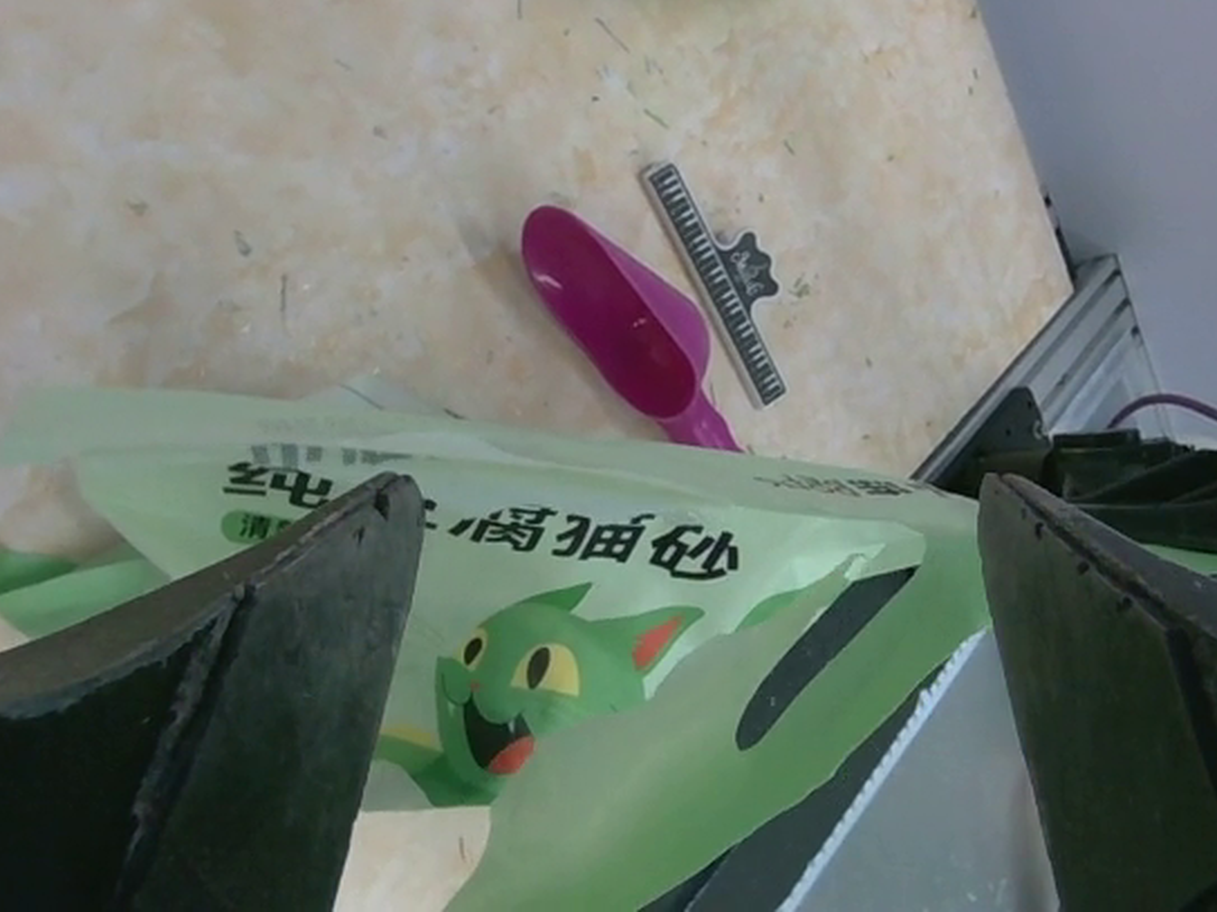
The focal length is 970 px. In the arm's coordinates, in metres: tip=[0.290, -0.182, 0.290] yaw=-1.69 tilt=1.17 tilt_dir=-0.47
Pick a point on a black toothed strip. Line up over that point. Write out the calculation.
Black toothed strip: pixel (720, 272)
Spot straight below the gripper: (234, 523)
Gap right in the picture: about 0.238 m
Gap up in the picture: about 0.140 m
Picture right, in the arm's axes = (cos(yaw), sin(yaw)) = (cos(-1.69), sin(-1.69)) = (-0.119, -0.993)
Picture up, in the arm's axes = (-sin(yaw), cos(yaw)) = (0.993, -0.119)
Move = gap right * picture right + gap up * picture up = 0.238 * (-0.119, -0.993) + 0.140 * (0.993, -0.119) = (0.111, -0.253) m
New position = tip + move = (0.290, -0.182) + (0.111, -0.253) = (0.401, -0.435) m
Length of the move = sqrt(0.111^2 + (-0.253)^2) = 0.276 m
Lined up before moving (within 0.02 m)? 0.276 >= 0.02, so no
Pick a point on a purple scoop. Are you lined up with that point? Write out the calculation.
Purple scoop: pixel (617, 317)
Spot straight below the gripper: (234, 523)
Gap right in the picture: about 0.149 m
Gap up in the picture: about 0.095 m
Picture right, in the arm's axes = (cos(yaw), sin(yaw)) = (cos(-1.69), sin(-1.69)) = (-0.119, -0.993)
Picture up, in the arm's axes = (-sin(yaw), cos(yaw)) = (0.993, -0.119)
Move = gap right * picture right + gap up * picture up = 0.149 * (-0.119, -0.993) + 0.095 * (0.993, -0.119) = (0.077, -0.159) m
New position = tip + move = (0.290, -0.182) + (0.077, -0.159) = (0.367, -0.341) m
Length of the move = sqrt(0.077^2 + (-0.159)^2) = 0.177 m
Lined up (within 0.02 m)? 0.177 >= 0.02, so no
